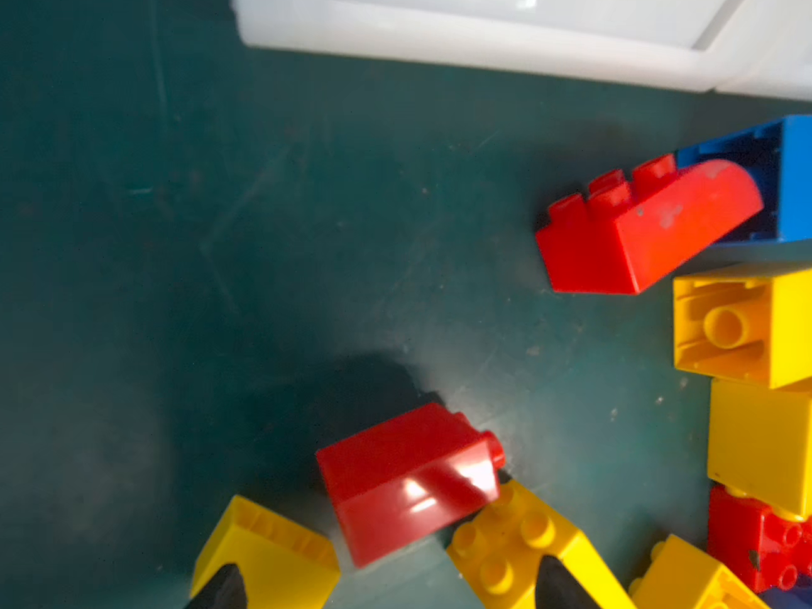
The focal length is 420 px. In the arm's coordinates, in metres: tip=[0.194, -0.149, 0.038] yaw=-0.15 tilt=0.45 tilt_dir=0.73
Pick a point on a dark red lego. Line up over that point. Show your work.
Dark red lego: pixel (406, 480)
Where the gripper would land: (381, 557)
Offset right in the image ≈ 0.006 m
Offset up in the image ≈ 0.016 m
Image right, in the arm's axes = (cos(yaw), sin(yaw)) = (cos(-0.15), sin(-0.15)) = (0.989, -0.149)
Image up, in the arm's axes = (-sin(yaw), cos(yaw)) = (0.149, 0.989)
Move = offset right × image right + offset up × image up = 0.006 × (0.989, -0.149) + 0.016 × (0.149, 0.989) = (0.008, 0.015) m
New position = tip + move = (0.194, -0.149) + (0.008, 0.015) = (0.202, -0.134) m
Distance to move = √(0.008² + 0.015²) = 0.017 m
Lined up already (within 0.02 m)? 0.017 < 0.02, so yes
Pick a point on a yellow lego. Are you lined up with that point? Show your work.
Yellow lego: pixel (268, 568)
Where the gripper would land: (381, 557)
Offset right in the image ≈ -0.025 m
Offset up in the image ≈ -0.007 m
Image right, in the arm's axes = (cos(yaw), sin(yaw)) = (cos(-0.15), sin(-0.15)) = (0.989, -0.149)
Image up, in the arm's axes = (-sin(yaw), cos(yaw)) = (0.149, 0.989)
Move = offset right × image right + offset up × image up = -0.025 × (0.989, -0.149) + (-0.007) × (0.149, 0.989) = (-0.026, -0.003) m
New position = tip + move = (0.194, -0.149) + (-0.026, -0.003) = (0.168, -0.152) m
Distance to move = √((-0.026)² + (-0.003)²) = 0.026 m
Lined up (within 0.02 m)? 0.026 ≥ 0.02, so no
